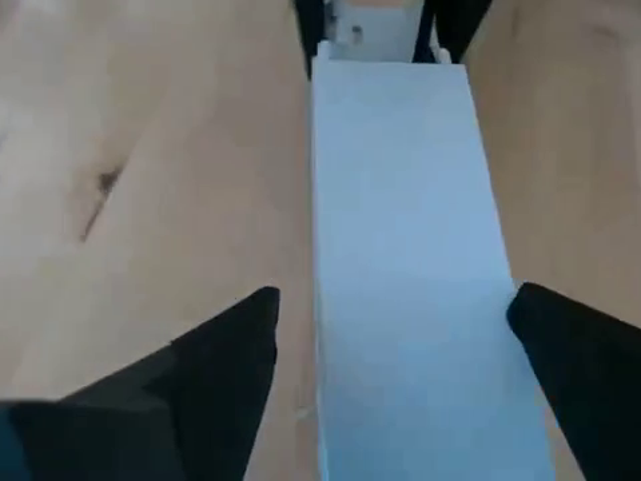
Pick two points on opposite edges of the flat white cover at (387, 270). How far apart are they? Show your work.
True size: about 4.9 cm
Endpoints: (315, 272), (507, 267)
Size in the image = sqrt((507 - 315)^2 + (272 - 267)^2) = 192 px
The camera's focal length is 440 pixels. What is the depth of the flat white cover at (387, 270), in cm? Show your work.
Depth = focal length * true size / size in the image = 440 * 4.9 / 192 = 11.2 cm
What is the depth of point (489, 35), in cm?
21.3
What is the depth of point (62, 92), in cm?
18.3
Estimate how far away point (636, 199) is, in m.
0.18
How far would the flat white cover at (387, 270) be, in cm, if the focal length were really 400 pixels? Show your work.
Depth = focal length * true size / size in the image = 400 * 4.9 / 192 = 10.2 cm
